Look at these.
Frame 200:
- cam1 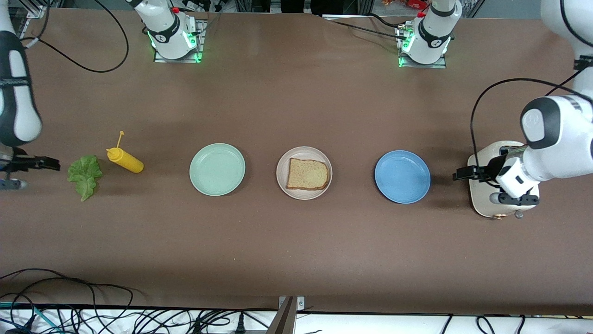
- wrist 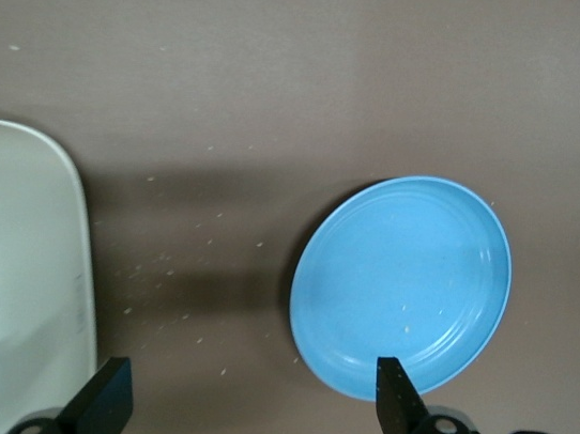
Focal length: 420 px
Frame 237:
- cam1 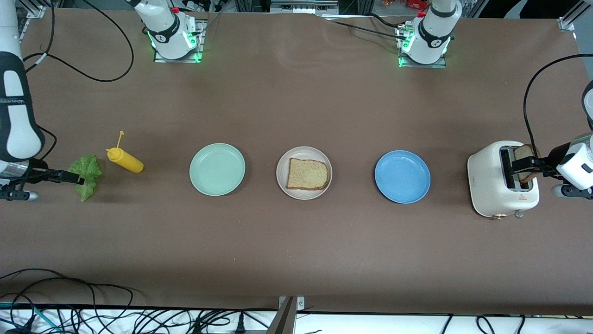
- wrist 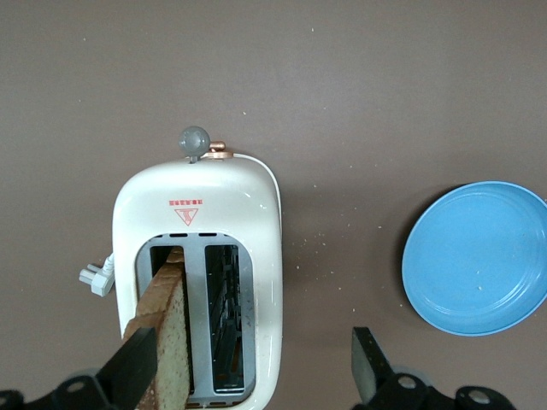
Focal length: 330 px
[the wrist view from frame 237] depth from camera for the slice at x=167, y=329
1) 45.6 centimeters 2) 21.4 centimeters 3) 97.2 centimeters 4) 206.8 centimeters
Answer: 2
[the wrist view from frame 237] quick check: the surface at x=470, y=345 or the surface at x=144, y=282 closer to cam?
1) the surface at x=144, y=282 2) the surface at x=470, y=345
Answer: 1
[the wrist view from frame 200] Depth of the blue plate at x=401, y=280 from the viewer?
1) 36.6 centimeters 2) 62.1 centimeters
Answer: 1
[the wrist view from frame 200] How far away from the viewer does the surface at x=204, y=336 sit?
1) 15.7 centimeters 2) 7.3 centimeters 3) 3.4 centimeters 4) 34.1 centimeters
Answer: 4
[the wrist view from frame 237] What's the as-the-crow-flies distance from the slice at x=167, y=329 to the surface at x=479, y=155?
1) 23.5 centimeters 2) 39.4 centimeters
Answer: 2
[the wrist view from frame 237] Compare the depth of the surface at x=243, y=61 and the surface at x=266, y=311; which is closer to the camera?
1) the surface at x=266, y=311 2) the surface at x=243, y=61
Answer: 1
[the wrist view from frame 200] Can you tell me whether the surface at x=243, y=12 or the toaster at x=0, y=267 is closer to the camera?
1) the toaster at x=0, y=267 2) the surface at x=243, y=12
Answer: 1
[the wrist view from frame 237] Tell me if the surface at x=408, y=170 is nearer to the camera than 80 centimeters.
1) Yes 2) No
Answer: 1
